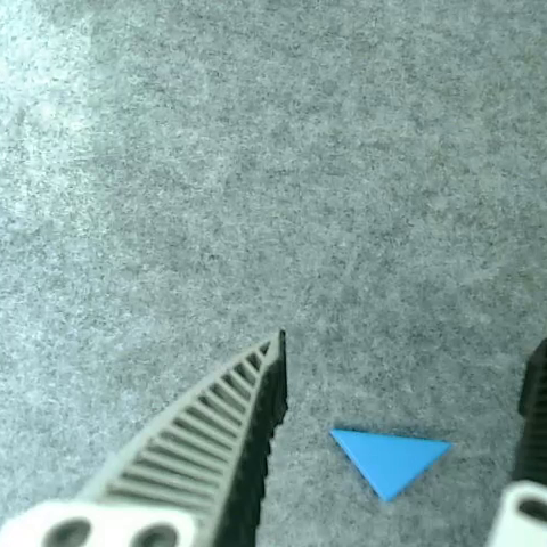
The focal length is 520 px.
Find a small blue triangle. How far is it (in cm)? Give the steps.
Location: (388, 459)
Edge pixels: (384, 500), (391, 436)
Size in the image = √((391 − 384)² + (500 − 436)²) = 64 px
Actual size ≈ 2.1 cm
Depth = focal length × actual size / size in the image = 520 × 2.1 / 64 = 17.1 cm
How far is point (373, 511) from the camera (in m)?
0.189
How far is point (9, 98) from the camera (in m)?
0.185
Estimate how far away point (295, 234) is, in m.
0.190
